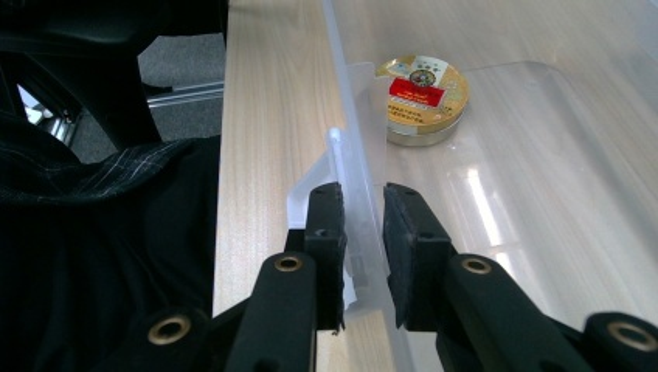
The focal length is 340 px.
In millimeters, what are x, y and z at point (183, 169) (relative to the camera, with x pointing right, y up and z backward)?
(-140, 16, -327)

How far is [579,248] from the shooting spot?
192mm

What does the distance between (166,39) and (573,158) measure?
1.673 m

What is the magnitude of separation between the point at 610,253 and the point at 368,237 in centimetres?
17.9

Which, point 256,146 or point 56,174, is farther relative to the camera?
point 56,174

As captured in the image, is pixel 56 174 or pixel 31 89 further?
pixel 31 89

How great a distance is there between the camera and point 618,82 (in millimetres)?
253

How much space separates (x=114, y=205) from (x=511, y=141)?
1.085ft

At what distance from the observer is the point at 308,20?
337 mm

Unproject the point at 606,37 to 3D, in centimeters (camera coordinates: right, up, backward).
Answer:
(23.2, 12.4, -28.0)

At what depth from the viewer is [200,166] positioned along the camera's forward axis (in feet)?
1.079

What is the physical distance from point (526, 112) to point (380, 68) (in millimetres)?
112

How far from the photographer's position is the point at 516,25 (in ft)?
0.980

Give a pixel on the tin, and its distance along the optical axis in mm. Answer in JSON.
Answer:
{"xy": [422, 96], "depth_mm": 230}

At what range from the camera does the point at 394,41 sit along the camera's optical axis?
0.305 m

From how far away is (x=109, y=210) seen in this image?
29.8 cm

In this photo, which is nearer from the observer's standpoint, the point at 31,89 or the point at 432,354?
the point at 432,354

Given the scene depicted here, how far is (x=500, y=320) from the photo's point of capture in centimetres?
5.4
